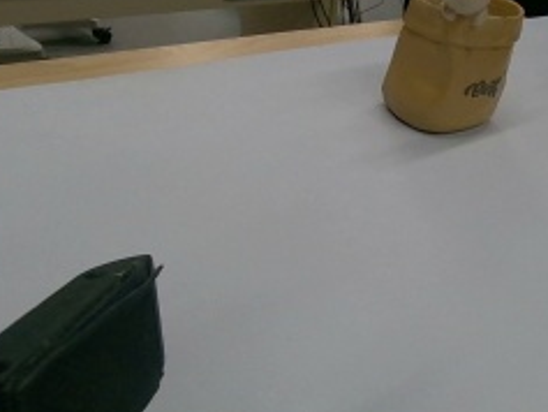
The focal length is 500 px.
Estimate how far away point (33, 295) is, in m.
0.20
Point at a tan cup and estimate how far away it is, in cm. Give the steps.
Location: (452, 54)
Endpoints: (395, 42), (506, 76)
Span in pixels = sqrt((506 - 395)^2 + (76 - 42)^2) = 116 px
Actual span ≈ 7.7 cm
Depth = focal length * actual span / span in pixels = 500 * 7.7 / 116 = 33.2 cm
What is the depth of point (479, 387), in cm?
18.8
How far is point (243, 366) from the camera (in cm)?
18.3
